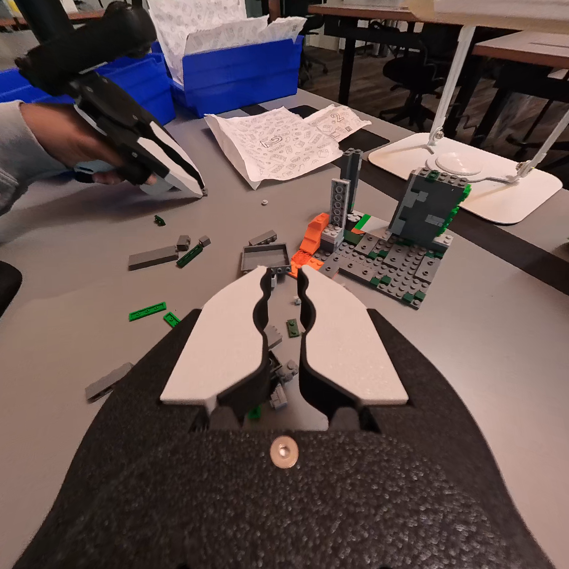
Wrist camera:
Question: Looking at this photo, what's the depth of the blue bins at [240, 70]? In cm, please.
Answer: The blue bins at [240, 70] appear at a camera distance of 49.8 centimeters.

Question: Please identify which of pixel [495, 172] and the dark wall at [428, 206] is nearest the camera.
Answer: Weighing pixel [495, 172] against the dark wall at [428, 206] for camera distance, the nearer is the dark wall at [428, 206].

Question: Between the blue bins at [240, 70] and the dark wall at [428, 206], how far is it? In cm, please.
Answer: Straight-line distance, the dark wall at [428, 206] to the blue bins at [240, 70]: 51.3 centimeters.

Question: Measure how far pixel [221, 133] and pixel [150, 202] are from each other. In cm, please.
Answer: The distance separating pixel [221, 133] and pixel [150, 202] is roughly 17.7 centimeters.

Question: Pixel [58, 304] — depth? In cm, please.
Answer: The image puts pixel [58, 304] at a depth of 23.2 centimeters.

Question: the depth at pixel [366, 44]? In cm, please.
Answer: Relative to the camera, pixel [366, 44] sits at a depth of 411.6 centimeters.

